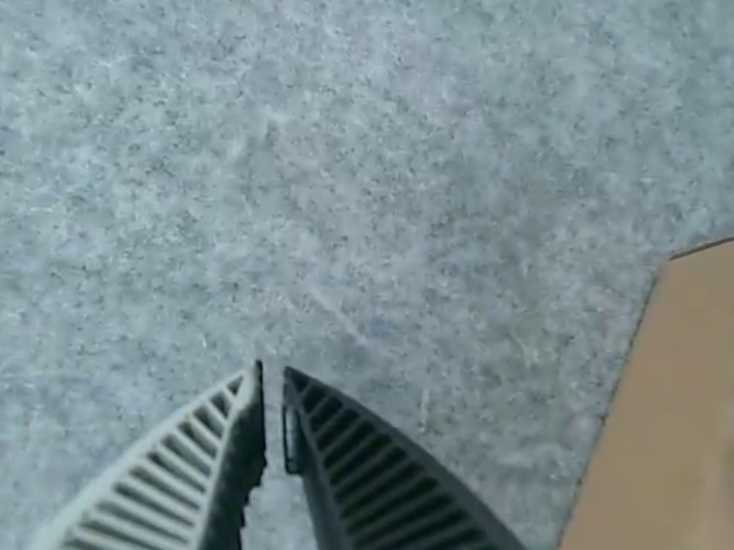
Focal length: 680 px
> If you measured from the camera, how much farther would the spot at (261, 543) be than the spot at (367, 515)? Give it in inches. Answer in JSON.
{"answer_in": 3.3}
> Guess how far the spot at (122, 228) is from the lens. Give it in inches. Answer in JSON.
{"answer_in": 7.4}
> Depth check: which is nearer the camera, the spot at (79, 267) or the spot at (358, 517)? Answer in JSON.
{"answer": "spot at (358, 517)"}
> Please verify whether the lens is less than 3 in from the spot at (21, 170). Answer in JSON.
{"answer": false}
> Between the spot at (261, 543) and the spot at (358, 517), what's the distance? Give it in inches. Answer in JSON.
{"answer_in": 3.7}
